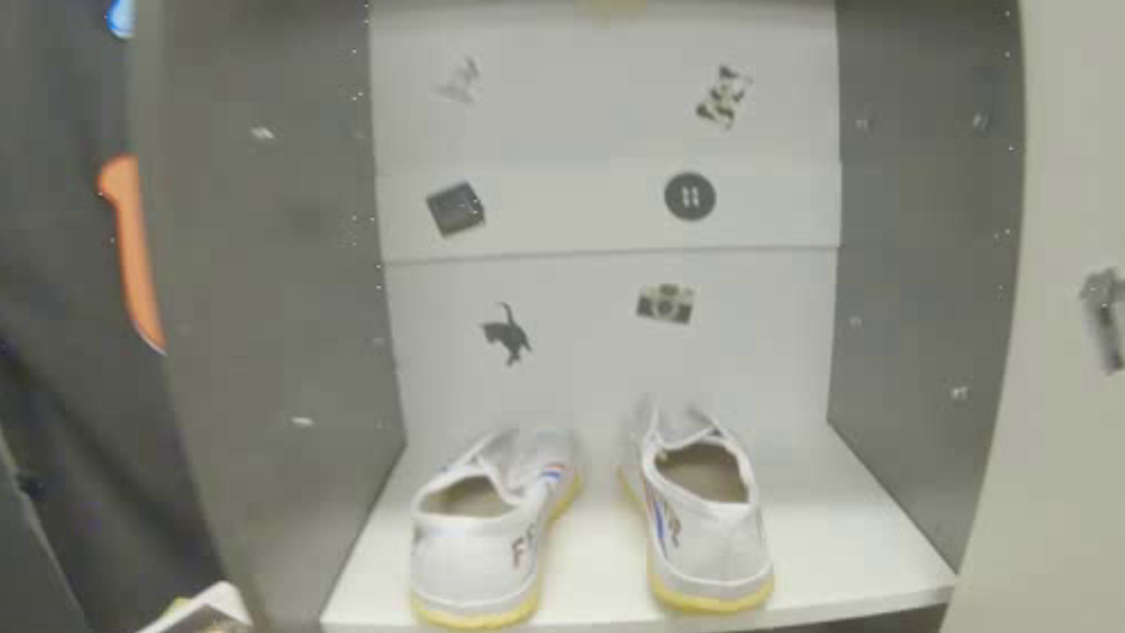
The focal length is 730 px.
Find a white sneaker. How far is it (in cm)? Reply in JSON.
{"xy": [468, 570], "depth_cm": 33.7}
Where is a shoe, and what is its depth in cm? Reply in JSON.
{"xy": [711, 570], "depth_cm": 33.9}
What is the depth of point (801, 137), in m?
0.520
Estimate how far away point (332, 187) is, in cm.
43.3
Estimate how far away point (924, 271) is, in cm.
39.5
